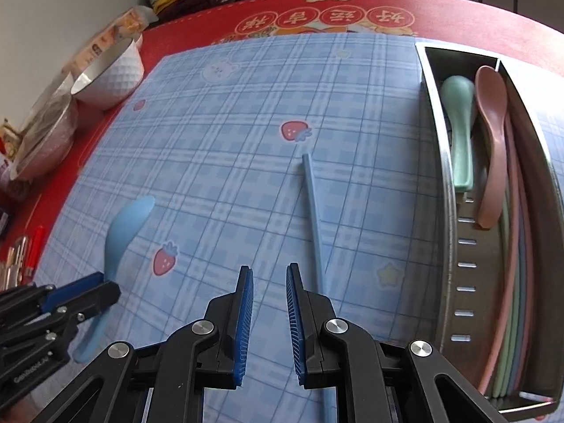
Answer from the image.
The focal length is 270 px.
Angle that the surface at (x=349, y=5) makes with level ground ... 0 degrees
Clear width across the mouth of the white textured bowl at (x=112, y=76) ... 13.9 centimetres
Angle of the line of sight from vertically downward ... 31 degrees
